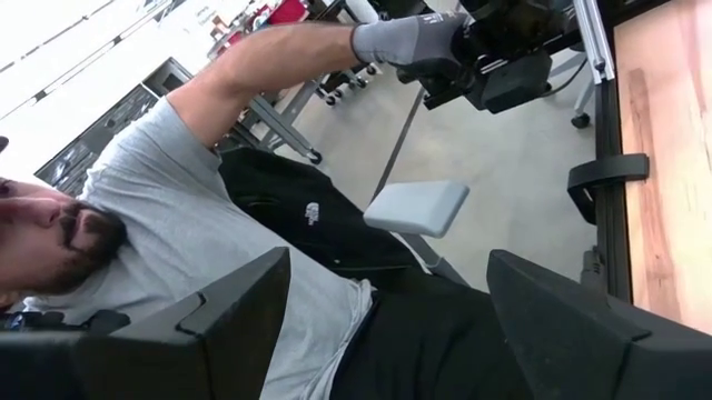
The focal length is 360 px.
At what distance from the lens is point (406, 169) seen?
2337 mm

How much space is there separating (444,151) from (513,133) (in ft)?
1.413

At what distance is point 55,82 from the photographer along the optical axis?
3.597 meters

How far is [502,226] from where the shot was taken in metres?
1.511

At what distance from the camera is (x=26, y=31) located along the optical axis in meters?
3.428

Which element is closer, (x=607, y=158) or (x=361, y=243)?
(x=607, y=158)

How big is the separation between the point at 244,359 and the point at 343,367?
539 millimetres

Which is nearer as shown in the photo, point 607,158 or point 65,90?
point 607,158

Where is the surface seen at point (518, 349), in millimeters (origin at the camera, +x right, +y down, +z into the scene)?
(40, 37, 89)

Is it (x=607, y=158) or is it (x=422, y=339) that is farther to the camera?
(x=422, y=339)

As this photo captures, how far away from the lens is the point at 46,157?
359.6 cm

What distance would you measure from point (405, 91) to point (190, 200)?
293.0 centimetres

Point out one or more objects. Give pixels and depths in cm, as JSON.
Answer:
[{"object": "person", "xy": [190, 200], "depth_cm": 53.9}]

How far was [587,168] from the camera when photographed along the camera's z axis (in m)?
0.332

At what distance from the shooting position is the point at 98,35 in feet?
12.550

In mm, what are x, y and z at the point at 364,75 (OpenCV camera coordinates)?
(87, -1397, 4005)

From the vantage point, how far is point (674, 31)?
0.381 metres

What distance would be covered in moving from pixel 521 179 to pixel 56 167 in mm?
4318
